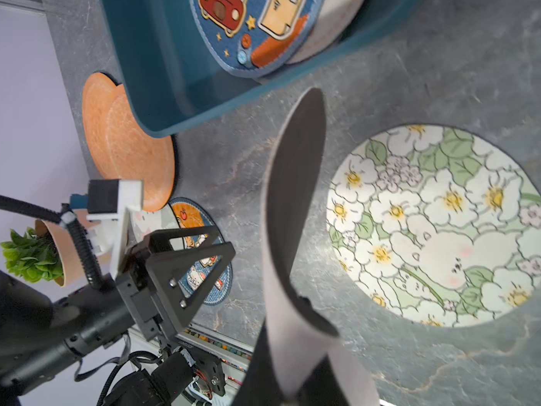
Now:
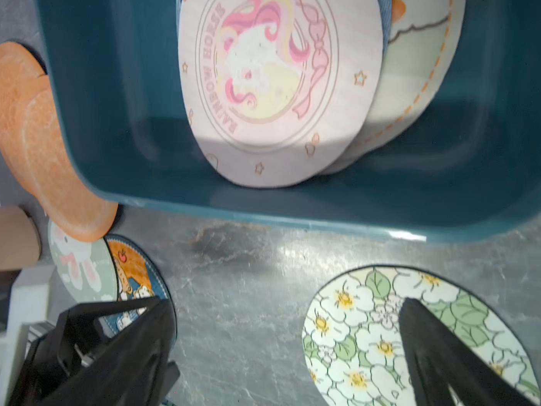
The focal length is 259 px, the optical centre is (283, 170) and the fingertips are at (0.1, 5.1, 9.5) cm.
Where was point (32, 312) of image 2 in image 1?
[132, 199]
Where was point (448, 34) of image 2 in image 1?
out of view
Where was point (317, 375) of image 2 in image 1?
[347, 264]
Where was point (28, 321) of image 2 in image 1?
[129, 206]
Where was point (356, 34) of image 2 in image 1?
out of view
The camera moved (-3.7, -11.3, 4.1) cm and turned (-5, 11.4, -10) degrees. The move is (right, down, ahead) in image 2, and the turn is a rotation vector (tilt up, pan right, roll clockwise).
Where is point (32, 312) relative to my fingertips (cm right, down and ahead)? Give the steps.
In image 1: (132, 199)
Lens distortion: small
With the camera's turn undone = (132, 199) rotated by (5, -11.4, 10) degrees = (52, 143)
Parallax in y = 143 - 312 = -169 px
Pixels from centre = 143 - 170 = -27 px
Depth = (focal length * move down - pixels from centre * move ahead) / parallax = (259 * (-11.3) - (-27) * 4.1) / (-169) = (-2926.7 - (-110.7)) / (-169) = -2816 / (-169) = 16.7 cm
Right of the camera: about -16.2 cm
Down from the camera: about 8.5 cm
Offset = (right, down, depth) - fingertips = (-16.2, 8.5, 16.7) - (0.1, 5.1, 9.5) = (-16.3, 3.4, 7.2) cm
Would the fingertips close on that exact spot? no
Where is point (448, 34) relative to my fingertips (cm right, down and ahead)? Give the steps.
In image 1: out of view, so can't triangulate
Estimated depth: about 15.7 cm
Right of the camera: about 10.0 cm
Down from the camera: about -7.7 cm
Offset = (right, down, depth) - fingertips = (10.0, -7.7, 15.7) - (0.1, 5.1, 9.5) = (9.9, -12.8, 6.2) cm
Would the fingertips close on that exact spot? no
